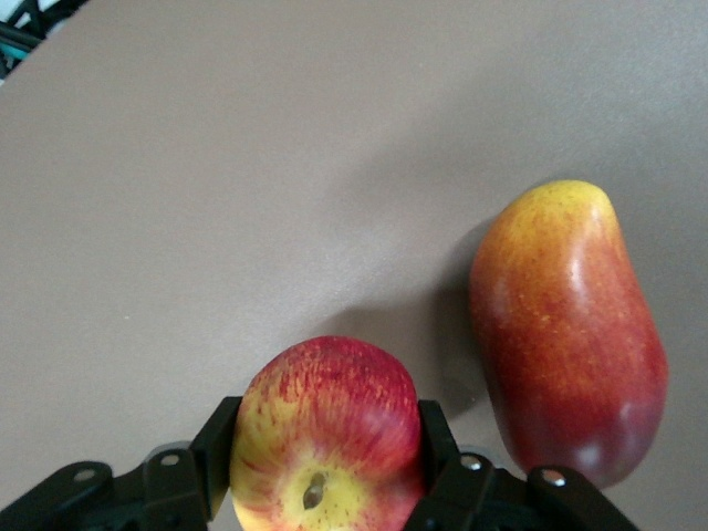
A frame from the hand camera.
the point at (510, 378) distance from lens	15.9 centimeters.
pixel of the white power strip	No white power strip visible.
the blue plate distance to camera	Not found.
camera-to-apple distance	12.4 centimeters.
